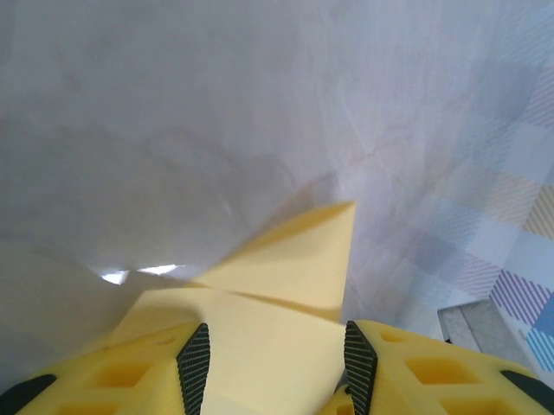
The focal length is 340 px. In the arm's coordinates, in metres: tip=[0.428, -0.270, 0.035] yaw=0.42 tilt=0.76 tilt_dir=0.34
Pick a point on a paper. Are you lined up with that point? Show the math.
Paper: pixel (286, 277)
Going straight down, the gripper lands at: (240, 308)
Error right in the image: about 0.019 m
Error up in the image: about 0.001 m
Image right, in the arm's axes = (cos(yaw), sin(yaw)) = (cos(0.42), sin(0.42)) = (0.913, 0.408)
Image up, in the arm's axes = (-sin(yaw), cos(yaw)) = (-0.408, 0.913)
Move = error right * image right + error up * image up = 0.019 * (0.913, 0.408) + 0.001 * (-0.408, 0.913) = (0.017, 0.009) m
New position = tip + move = (0.428, -0.270) + (0.017, 0.009) = (0.445, -0.261) m
Distance to move = sqrt(0.017^2 + 0.009^2) = 0.019 m
Lined up (within 0.02 m)? 0.019 < 0.02, so yes
